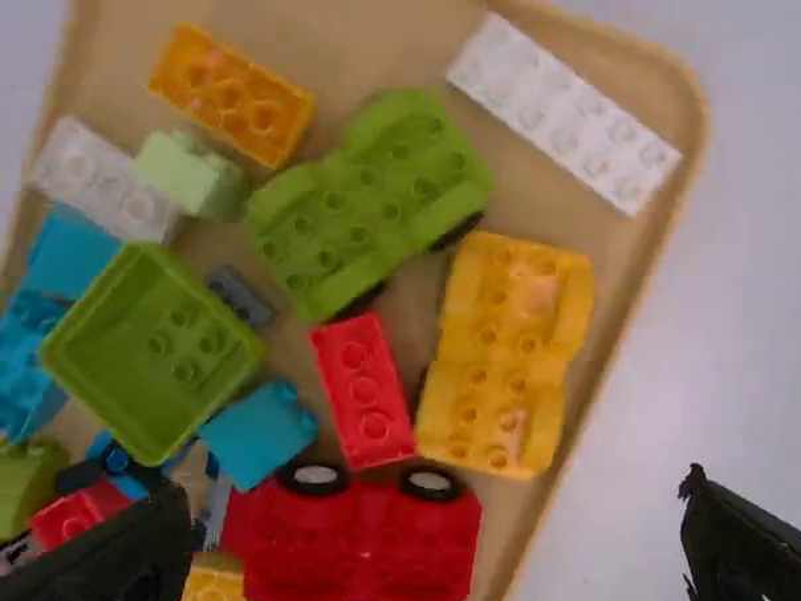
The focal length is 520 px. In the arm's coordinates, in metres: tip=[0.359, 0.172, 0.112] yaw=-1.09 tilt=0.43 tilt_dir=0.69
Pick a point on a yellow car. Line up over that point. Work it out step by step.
Yellow car: pixel (503, 353)
Spot straight below the gripper: (464, 398)
Error right in the picture ≈ 0.015 m
Error up in the picture ≈ 0.018 m
Picture right, in the arm's axes = (cos(yaw), sin(yaw)) = (cos(-1.09), sin(-1.09)) = (0.462, -0.887)
Picture up, in the arm's axes = (-sin(yaw), cos(yaw)) = (0.887, 0.462)
Move = error right × picture right + error up × picture up = 0.015 × (0.462, -0.887) + 0.018 × (0.887, 0.462) = (0.023, -0.005) m
New position = tip + move = (0.359, 0.172) + (0.023, -0.005) = (0.382, 0.167) m
Length of the move = √(0.023² + (-0.005)²) = 0.024 m
Lined up already (within 0.02 m)? 0.024 ≥ 0.02, so no
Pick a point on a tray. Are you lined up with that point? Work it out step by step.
Tray: pixel (398, 41)
Spot straight below the gripper: (464, 398)
Error right in the picture ≈ -0.028 m
Error up in the picture ≈ 0.150 m
Picture right, in the arm's axes = (cos(yaw), sin(yaw)) = (cos(-1.09), sin(-1.09)) = (0.462, -0.887)
Picture up, in the arm's axes = (-sin(yaw), cos(yaw)) = (0.887, 0.462)
Move = error right × picture right + error up × picture up = -0.028 × (0.462, -0.887) + 0.150 × (0.887, 0.462) = (0.120, 0.094) m
New position = tip + move = (0.359, 0.172) + (0.120, 0.094) = (0.479, 0.266) m
Length of the move = √(0.120² + 0.094²) = 0.152 m
Lined up (within 0.02 m)? 0.152 ≥ 0.02, so no
